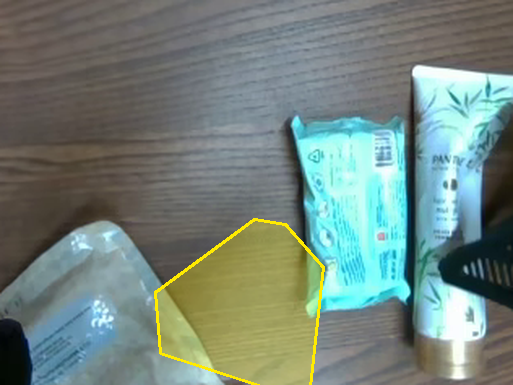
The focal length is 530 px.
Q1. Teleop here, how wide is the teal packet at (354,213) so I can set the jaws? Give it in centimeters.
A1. about 7.0 cm

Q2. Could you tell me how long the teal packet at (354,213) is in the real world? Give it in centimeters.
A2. about 12.7 cm

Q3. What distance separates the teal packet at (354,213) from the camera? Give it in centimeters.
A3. about 35.0 cm

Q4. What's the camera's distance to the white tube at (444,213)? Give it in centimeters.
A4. about 34.6 cm

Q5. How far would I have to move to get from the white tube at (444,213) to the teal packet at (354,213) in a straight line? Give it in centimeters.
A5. about 5.8 cm

